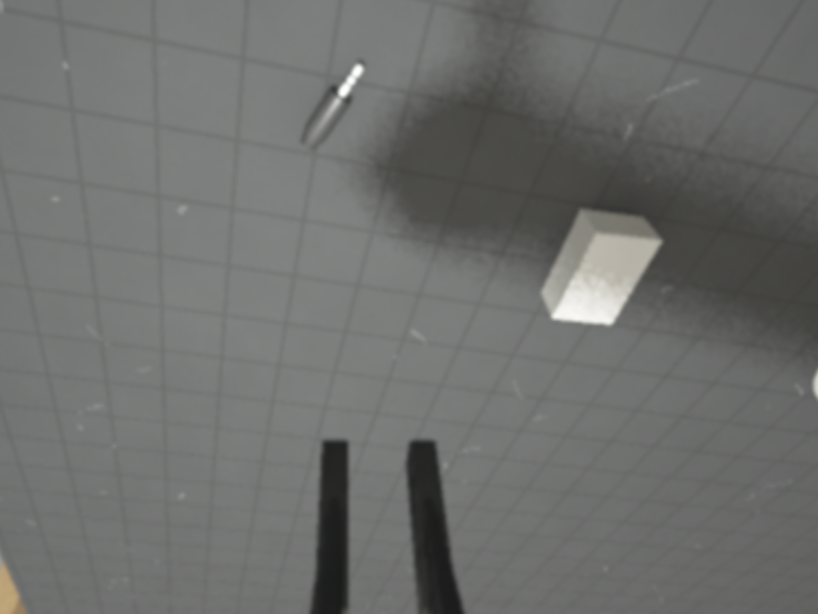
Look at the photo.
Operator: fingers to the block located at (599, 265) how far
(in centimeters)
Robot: About 18.2 centimeters.
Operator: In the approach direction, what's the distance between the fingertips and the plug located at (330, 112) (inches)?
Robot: About 5.8 inches along the axis.
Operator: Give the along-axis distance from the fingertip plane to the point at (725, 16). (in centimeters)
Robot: Estimated 16.1 centimeters.
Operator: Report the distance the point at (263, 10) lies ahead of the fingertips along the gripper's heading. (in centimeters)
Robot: 15.8 centimeters or so.
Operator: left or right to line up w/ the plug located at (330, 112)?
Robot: Hmm, left.
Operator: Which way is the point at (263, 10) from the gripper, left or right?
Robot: Going by the photo, left.
